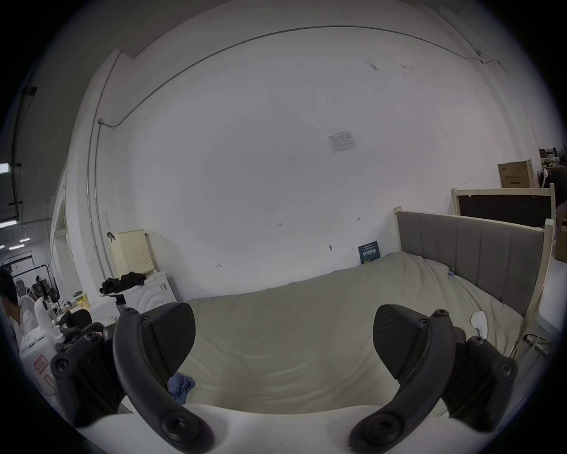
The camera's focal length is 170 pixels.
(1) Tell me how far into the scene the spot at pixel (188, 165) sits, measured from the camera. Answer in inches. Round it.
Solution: Roughly 53 in from the viewpoint.
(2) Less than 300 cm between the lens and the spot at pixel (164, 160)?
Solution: yes
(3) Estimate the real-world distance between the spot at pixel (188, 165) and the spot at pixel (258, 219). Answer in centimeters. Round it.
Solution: Close to 87 cm.
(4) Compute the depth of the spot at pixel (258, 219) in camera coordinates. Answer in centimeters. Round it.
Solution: Estimated at 133 cm.
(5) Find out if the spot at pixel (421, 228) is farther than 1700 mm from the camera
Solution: no
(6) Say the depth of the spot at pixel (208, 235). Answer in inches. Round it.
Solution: About 55 in.
